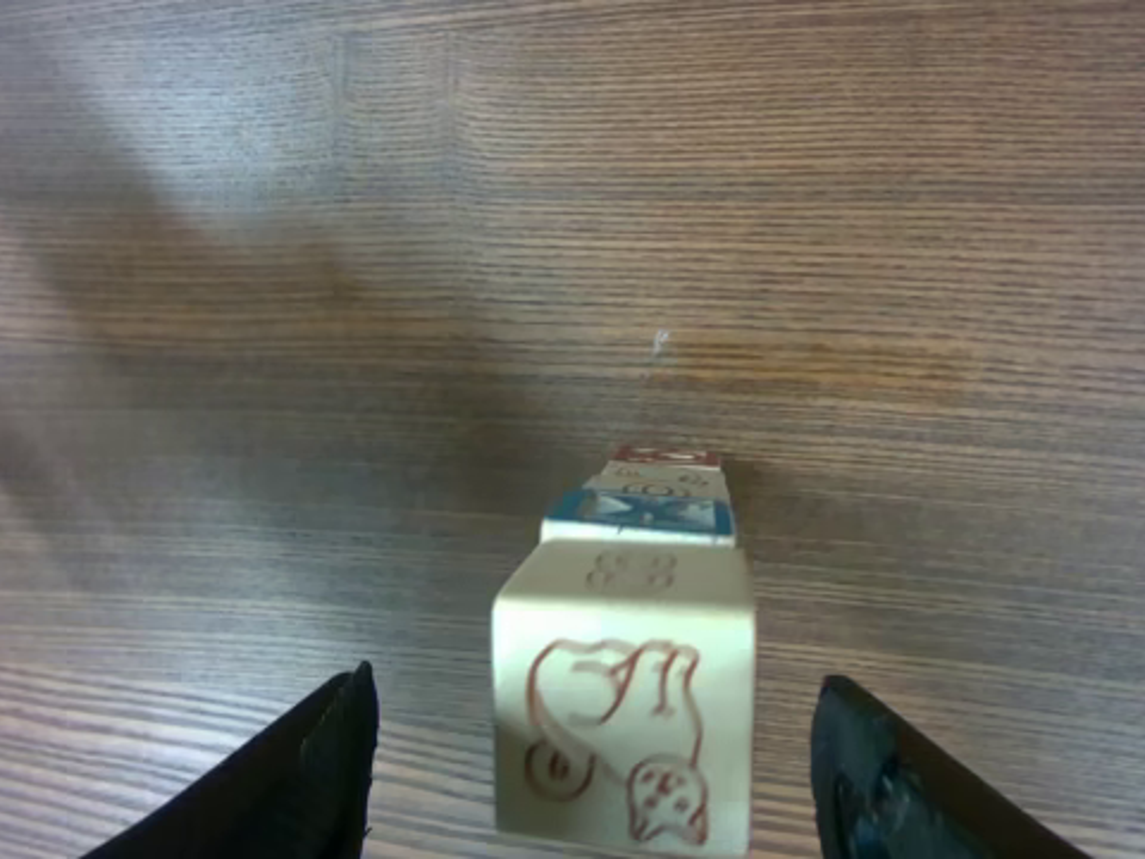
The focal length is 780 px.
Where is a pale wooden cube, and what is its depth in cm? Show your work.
Pixel: (626, 616)
Edges: (495, 693), (752, 701)
Size in the image = sqrt((752 - 495)**2 + (701 - 693)**2) = 257 px
Actual size ~ 3.0 cm
Distance from the camera = focal length * actual size / size in the image = 780 * 3.0 / 257 = 9.1 cm
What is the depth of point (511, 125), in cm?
23.3
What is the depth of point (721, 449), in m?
0.234
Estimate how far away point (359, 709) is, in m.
0.089
